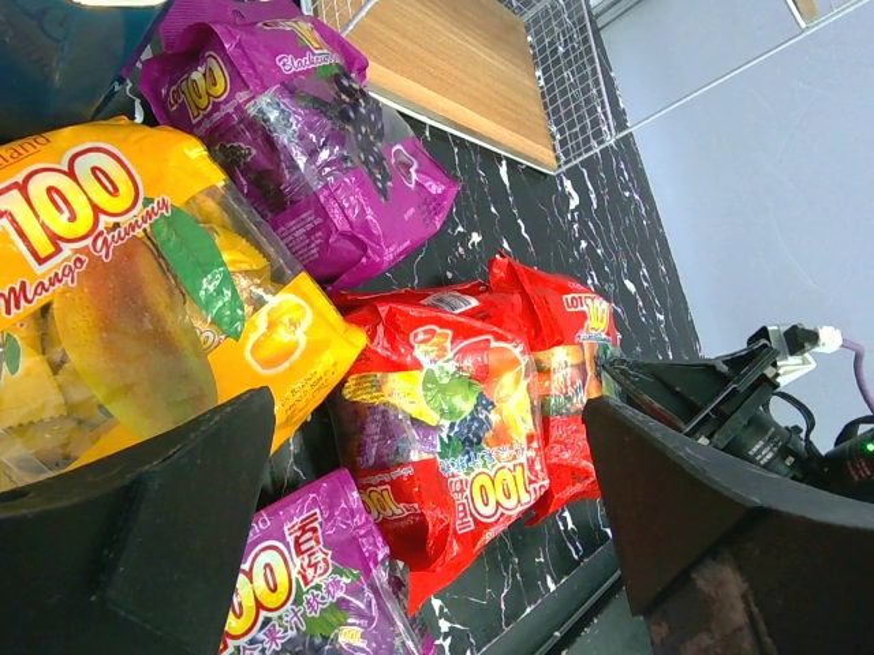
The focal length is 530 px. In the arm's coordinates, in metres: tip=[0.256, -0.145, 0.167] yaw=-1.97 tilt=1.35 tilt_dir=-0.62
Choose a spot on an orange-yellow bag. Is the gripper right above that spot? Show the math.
Orange-yellow bag: at (153, 300)
Spot straight below the gripper: (209, 462)
Gap right in the picture ≈ -0.054 m
Gap up in the picture ≈ 0.047 m
Picture right, in the arm's axes = (cos(yaw), sin(yaw)) = (cos(-1.97), sin(-1.97)) = (-0.389, -0.921)
Picture up, in the arm's axes = (-sin(yaw), cos(yaw)) = (0.921, -0.389)
Move = gap right × picture right + gap up × picture up = -0.054 × (-0.389, -0.921) + 0.047 × (0.921, -0.389) = (0.064, 0.031) m
Goal = tip + move = (0.256, -0.145) + (0.064, 0.031) = (0.320, -0.114) m
Length of the move = √(0.064² + 0.031²) = 0.071 m
Lined up (within 0.02 m)? 0.071 ≥ 0.02, so no
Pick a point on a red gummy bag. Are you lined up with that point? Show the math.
Red gummy bag: at (434, 416)
Spot straight below the gripper: (209, 462)
Gap right in the picture ≈ 0.100 m
Gap up in the picture ≈ 0.031 m
Picture right, in the arm's axes = (cos(yaw), sin(yaw)) = (cos(-1.97), sin(-1.97)) = (-0.389, -0.921)
Picture up, in the arm's axes = (-sin(yaw), cos(yaw)) = (0.921, -0.389)
Move = gap right × picture right + gap up × picture up = 0.100 × (-0.389, -0.921) + 0.031 × (0.921, -0.389) = (-0.010, -0.104) m
Goal = tip + move = (0.256, -0.145) + (-0.010, -0.104) = (0.246, -0.249) m
Length of the move = √((-0.010)² + (-0.104)²) = 0.104 m
Lined up (within 0.02 m)? 0.104 ≥ 0.02, so no
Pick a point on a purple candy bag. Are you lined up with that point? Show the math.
Purple candy bag: at (317, 583)
Spot straight below the gripper: (209, 462)
Gap right in the picture ≈ 0.038 m
Gap up in the picture ≈ -0.052 m
Picture right, in the arm's axes = (cos(yaw), sin(yaw)) = (cos(-1.97), sin(-1.97)) = (-0.389, -0.921)
Picture up, in the arm's axes = (-sin(yaw), cos(yaw)) = (0.921, -0.389)
Move = gap right × picture right + gap up × picture up = 0.038 × (-0.389, -0.921) + (-0.052) × (0.921, -0.389) = (-0.063, -0.015) m
Goal = tip + move = (0.256, -0.145) + (-0.063, -0.015) = (0.193, -0.160) m
Length of the move = √((-0.063)² + (-0.015)²) = 0.065 m
Lined up (within 0.02 m)? 0.065 ≥ 0.02, so no
